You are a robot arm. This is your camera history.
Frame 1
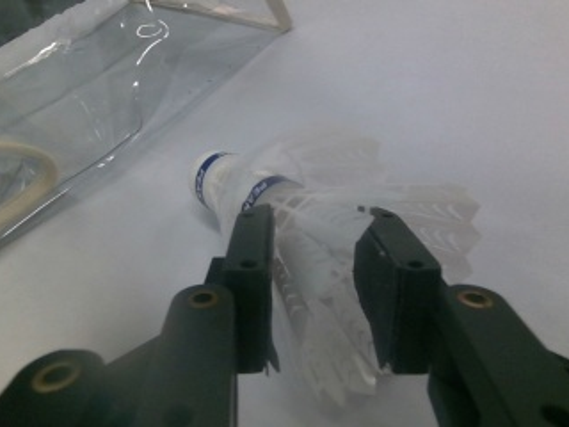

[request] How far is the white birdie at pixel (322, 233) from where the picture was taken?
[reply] 4.6in
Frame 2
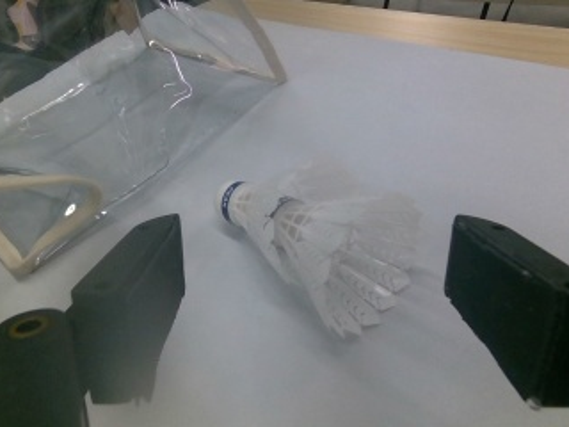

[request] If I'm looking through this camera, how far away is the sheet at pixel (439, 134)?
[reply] 9.9in
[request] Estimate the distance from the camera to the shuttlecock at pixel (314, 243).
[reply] 6.4in
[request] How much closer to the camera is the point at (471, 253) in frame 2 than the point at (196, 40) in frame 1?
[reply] 7.9in
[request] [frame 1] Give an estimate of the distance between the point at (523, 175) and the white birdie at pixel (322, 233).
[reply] 3.6in
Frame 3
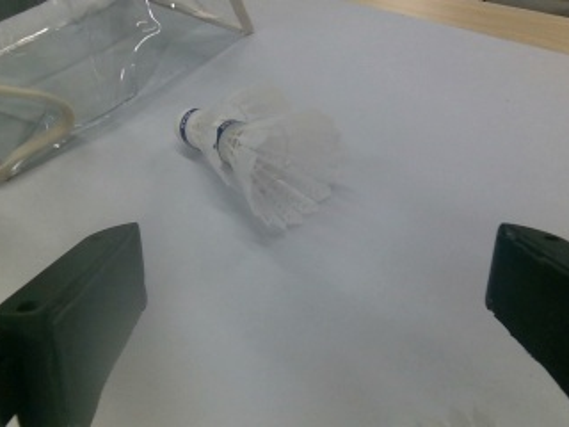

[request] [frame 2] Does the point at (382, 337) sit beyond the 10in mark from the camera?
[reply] no
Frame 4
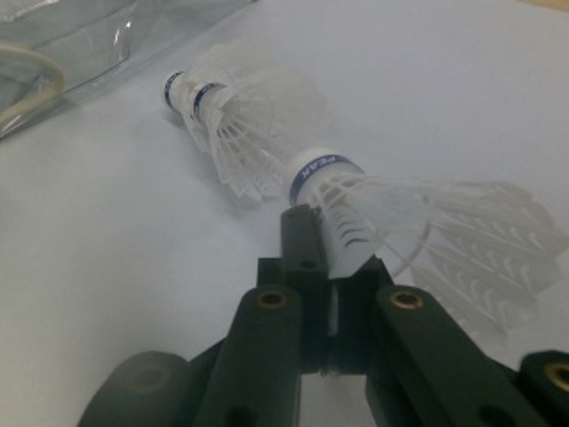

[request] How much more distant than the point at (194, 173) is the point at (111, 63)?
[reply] 3.3in
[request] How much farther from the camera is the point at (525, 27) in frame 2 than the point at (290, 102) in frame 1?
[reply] 5.6in
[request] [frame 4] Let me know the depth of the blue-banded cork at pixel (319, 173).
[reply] 5.2in
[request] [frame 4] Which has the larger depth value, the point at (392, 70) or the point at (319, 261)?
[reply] the point at (392, 70)
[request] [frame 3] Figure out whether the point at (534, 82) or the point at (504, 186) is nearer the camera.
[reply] the point at (504, 186)
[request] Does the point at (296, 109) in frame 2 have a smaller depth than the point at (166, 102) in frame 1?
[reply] no
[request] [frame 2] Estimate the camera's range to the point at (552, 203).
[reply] 7.9in
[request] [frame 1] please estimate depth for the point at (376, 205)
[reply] 5.2in
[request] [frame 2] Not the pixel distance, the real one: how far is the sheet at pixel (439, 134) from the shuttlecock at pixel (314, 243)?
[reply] 5.5in
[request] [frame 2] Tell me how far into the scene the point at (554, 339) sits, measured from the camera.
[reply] 2.7in
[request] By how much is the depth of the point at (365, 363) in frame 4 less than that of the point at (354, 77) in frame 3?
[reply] 8.5in
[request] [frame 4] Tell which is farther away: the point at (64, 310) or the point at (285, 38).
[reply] the point at (285, 38)
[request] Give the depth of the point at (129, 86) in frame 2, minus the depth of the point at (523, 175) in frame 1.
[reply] 8.9in
